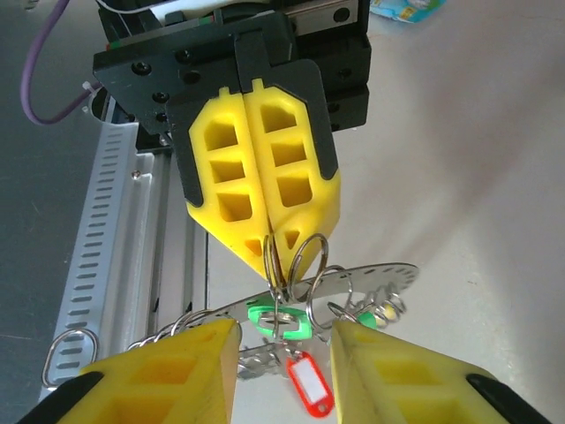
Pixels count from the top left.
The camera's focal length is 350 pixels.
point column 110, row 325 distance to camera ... 29.4 centimetres.
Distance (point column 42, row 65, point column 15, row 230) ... 27.0 centimetres.
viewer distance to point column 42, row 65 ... 48.3 centimetres.
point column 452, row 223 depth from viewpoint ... 32.2 centimetres.
